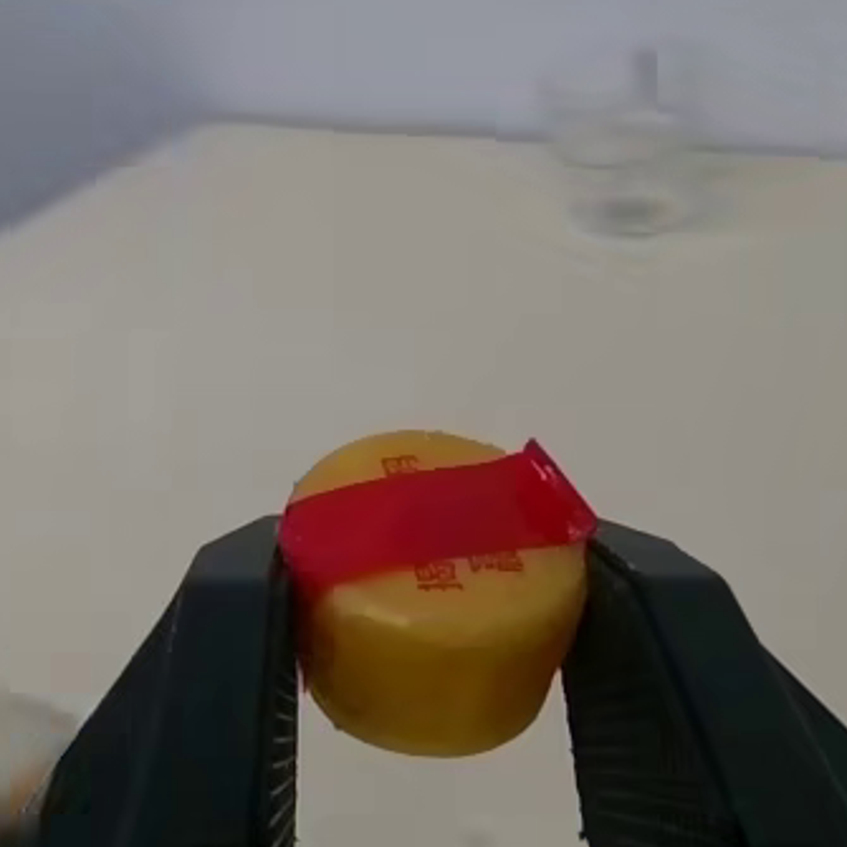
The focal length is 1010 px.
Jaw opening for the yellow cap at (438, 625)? 2.4 centimeters
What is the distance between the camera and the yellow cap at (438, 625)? 7.9 centimeters
